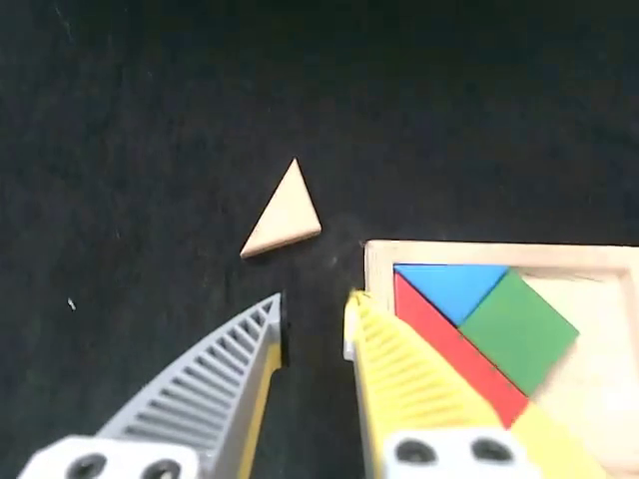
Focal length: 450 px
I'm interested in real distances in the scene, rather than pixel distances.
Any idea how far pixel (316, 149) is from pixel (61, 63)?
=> About 12.4 centimetres.
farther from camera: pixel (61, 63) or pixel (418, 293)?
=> Pixel (61, 63).
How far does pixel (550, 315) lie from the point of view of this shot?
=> About 18.0 centimetres.
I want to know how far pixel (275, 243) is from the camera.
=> About 18.4 centimetres.
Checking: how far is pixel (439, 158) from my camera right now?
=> About 20.7 centimetres.
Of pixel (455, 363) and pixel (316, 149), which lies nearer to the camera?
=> Pixel (455, 363).
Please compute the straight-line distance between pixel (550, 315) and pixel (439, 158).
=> About 8.0 centimetres.
